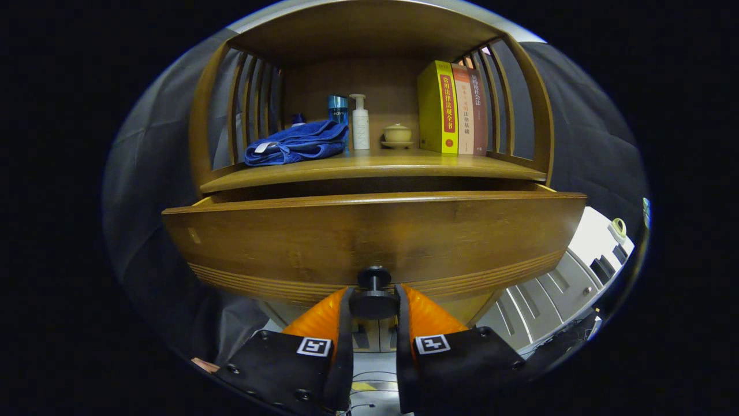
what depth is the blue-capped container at 16.7 inches.
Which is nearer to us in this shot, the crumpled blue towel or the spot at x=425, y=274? The spot at x=425, y=274.
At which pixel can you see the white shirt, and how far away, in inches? No white shirt visible.
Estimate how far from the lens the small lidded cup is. 17.5 inches.
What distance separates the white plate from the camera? No white plate in view.
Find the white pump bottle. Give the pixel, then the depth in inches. x=360, y=122, 18.2 inches
